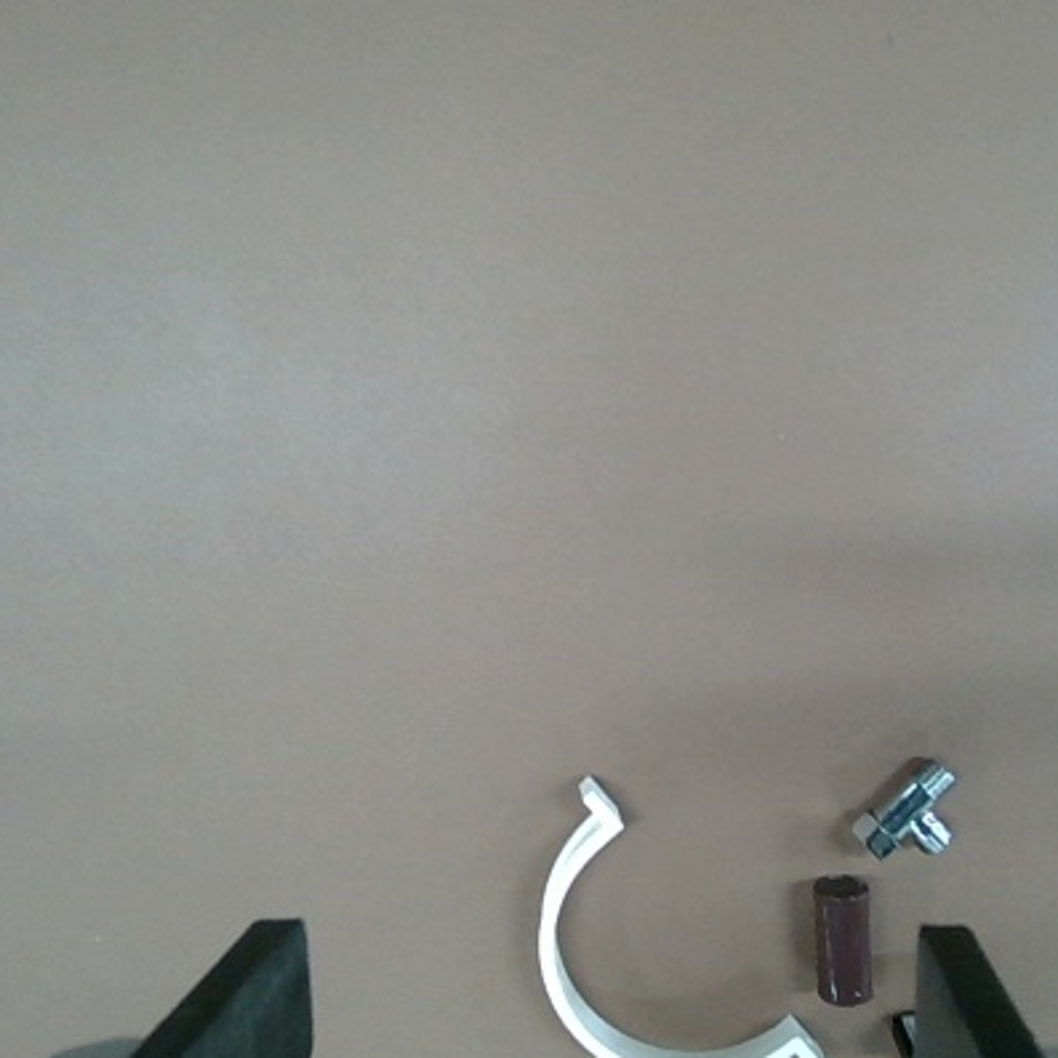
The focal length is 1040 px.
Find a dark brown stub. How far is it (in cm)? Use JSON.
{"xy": [843, 936], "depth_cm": 53.8}
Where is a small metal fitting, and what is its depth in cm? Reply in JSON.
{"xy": [910, 811], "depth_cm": 53.8}
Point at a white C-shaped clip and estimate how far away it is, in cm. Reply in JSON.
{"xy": [595, 1030], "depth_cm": 54.3}
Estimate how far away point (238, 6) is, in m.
0.488
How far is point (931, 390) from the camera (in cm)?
53.2
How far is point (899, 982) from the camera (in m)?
0.568
